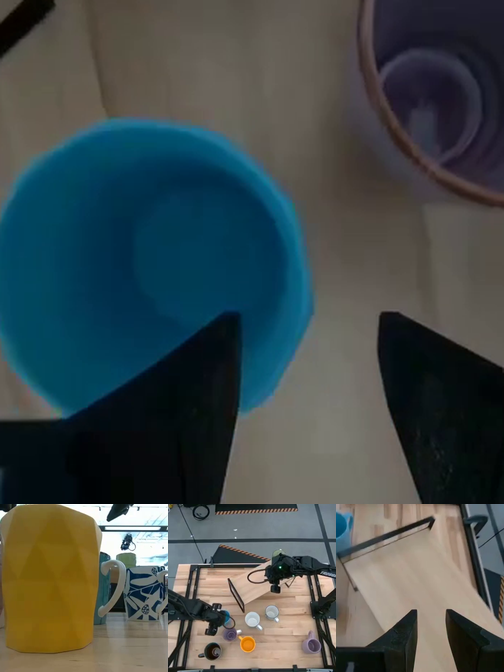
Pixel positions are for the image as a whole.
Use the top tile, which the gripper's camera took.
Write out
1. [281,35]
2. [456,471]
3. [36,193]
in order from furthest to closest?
[281,35] > [36,193] > [456,471]

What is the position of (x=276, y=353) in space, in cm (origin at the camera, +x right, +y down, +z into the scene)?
(0.7, 2.8, 13.0)

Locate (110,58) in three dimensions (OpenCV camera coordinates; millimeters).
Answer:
(-63, -87, 212)

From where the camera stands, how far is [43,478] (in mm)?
36

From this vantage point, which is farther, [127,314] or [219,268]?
[219,268]

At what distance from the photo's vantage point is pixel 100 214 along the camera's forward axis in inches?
6.64

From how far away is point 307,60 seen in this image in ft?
0.677

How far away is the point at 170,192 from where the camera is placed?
20.2 centimetres

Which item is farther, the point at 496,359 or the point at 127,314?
the point at 496,359

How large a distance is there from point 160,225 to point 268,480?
0.131m

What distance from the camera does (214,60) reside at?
209 millimetres

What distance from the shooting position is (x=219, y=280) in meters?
0.210

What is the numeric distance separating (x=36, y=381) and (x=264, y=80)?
0.496 ft

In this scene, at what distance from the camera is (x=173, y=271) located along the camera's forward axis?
0.211 meters

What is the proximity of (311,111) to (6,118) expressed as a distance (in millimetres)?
138

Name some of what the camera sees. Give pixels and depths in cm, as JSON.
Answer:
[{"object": "blue mug", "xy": [147, 293], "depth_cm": 21.1}]

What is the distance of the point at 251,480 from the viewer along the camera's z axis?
222mm

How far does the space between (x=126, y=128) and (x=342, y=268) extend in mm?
126
